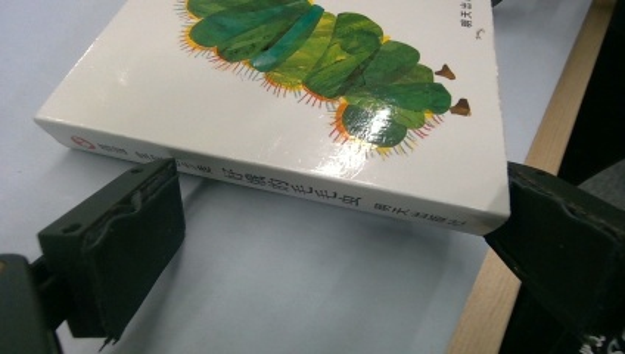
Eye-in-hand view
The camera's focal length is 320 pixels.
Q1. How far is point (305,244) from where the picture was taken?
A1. approximately 3.9 in

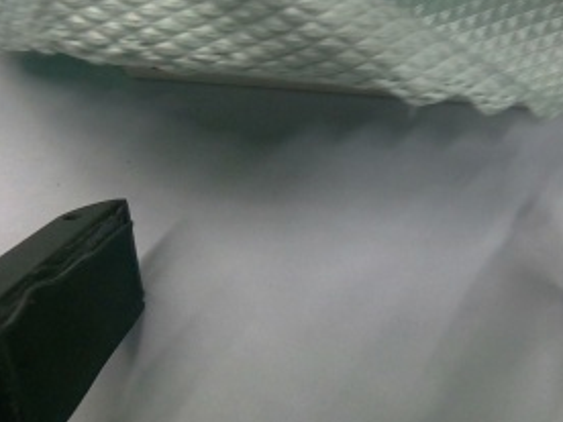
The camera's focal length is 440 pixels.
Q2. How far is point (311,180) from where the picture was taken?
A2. approximately 4.2 in

